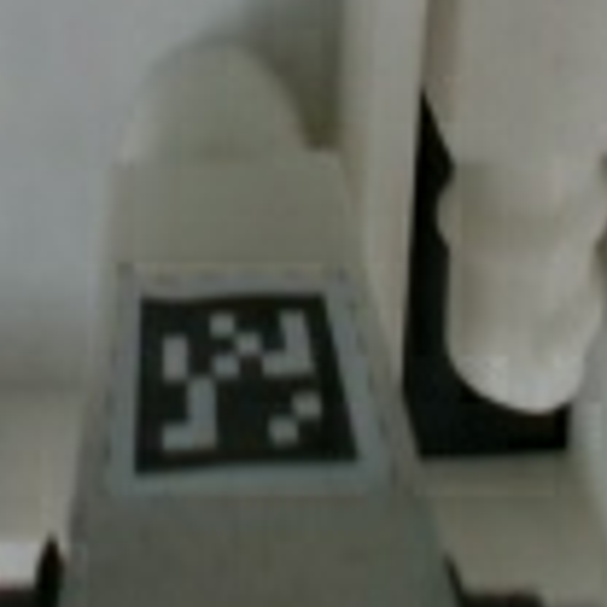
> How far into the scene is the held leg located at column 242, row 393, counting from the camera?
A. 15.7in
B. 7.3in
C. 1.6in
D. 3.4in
D
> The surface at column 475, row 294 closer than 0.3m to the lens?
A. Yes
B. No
A
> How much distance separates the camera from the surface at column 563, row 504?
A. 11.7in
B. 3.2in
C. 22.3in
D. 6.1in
D
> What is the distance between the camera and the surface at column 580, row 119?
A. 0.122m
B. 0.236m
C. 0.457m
A
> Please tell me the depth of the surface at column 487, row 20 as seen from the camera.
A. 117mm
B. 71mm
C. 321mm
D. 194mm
A
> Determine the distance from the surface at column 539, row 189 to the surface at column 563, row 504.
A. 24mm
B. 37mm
B
